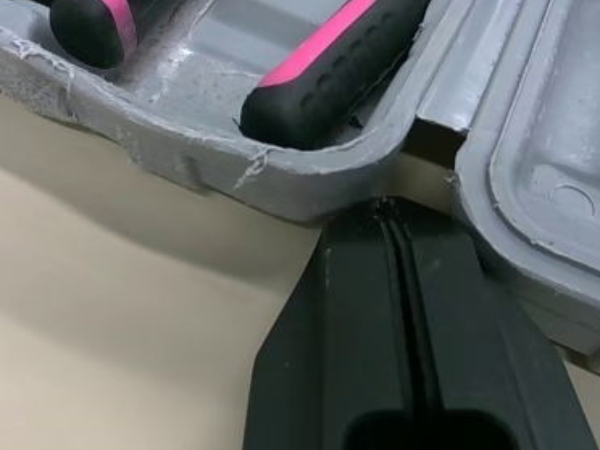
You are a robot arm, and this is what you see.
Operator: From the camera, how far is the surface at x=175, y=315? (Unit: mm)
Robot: 95 mm
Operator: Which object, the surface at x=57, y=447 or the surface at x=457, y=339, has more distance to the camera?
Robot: the surface at x=57, y=447
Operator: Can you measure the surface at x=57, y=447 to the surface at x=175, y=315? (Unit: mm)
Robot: 22 mm
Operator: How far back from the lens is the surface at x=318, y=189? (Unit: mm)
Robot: 84 mm
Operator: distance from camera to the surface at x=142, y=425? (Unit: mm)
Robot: 88 mm
